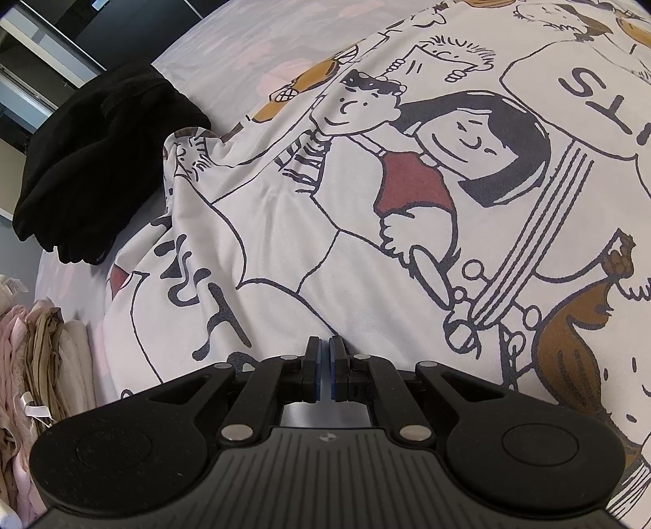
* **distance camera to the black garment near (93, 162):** 20.6 cm
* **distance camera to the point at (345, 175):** 19.4 cm
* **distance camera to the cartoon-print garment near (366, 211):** 17.8 cm
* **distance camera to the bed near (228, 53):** 47.0 cm
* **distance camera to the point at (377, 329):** 15.1 cm
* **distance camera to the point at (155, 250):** 22.9 cm
